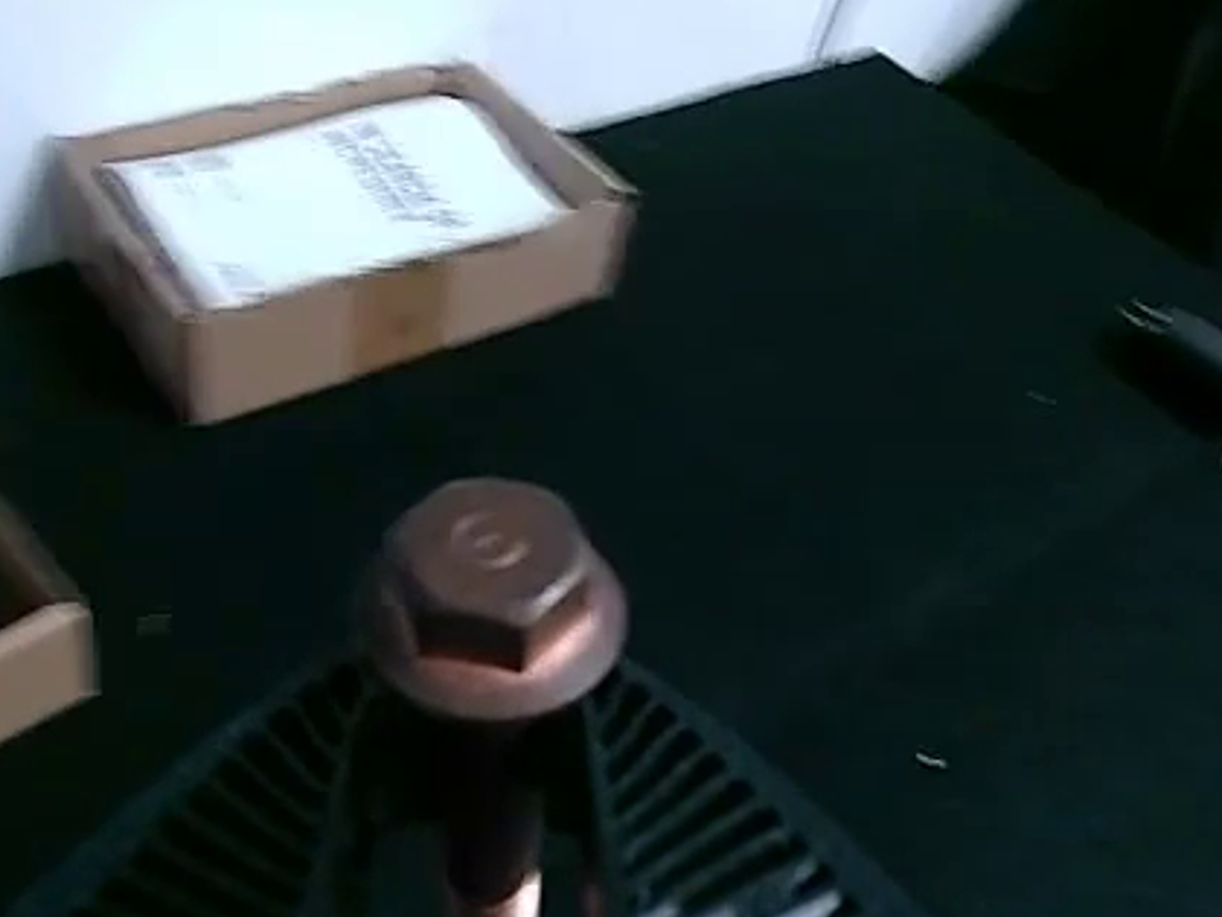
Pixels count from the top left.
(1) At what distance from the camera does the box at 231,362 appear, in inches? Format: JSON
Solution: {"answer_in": 17.7}
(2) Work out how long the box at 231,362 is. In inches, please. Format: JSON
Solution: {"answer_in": 8.1}
